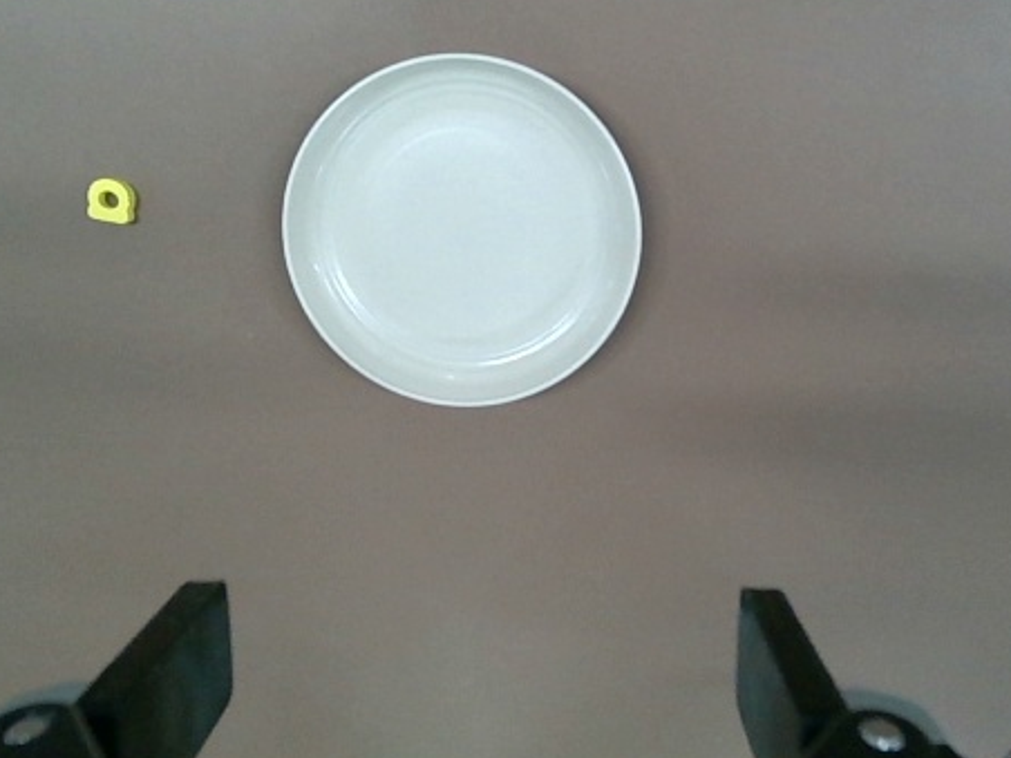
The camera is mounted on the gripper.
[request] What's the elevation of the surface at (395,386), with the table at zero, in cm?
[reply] 1.9
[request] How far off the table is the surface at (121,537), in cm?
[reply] 0.0
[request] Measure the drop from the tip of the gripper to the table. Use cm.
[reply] 35.0
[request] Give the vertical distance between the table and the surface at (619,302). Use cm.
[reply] 2.1
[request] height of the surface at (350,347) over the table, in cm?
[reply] 1.8
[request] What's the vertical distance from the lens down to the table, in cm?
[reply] 49.4
